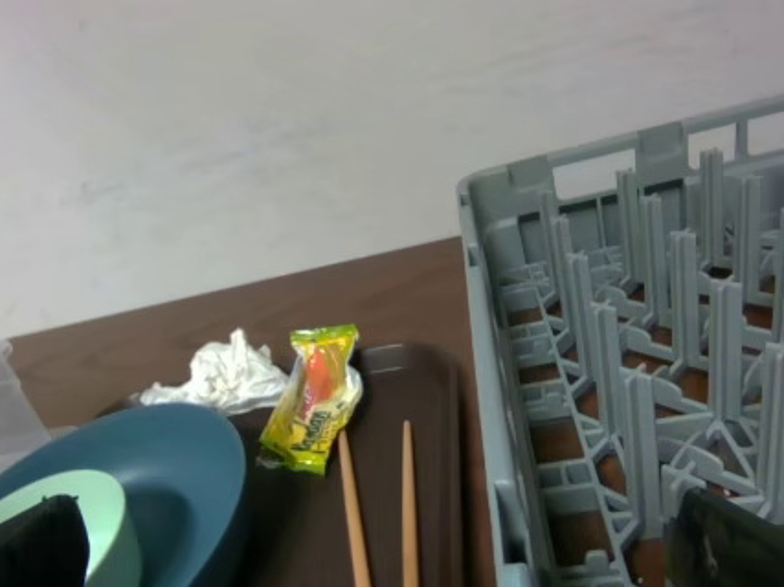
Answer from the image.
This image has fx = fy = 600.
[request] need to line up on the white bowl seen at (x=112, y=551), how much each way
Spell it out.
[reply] Twelve centimetres to the left / fifteen centimetres down
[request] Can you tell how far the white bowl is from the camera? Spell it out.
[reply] Twenty-nine centimetres
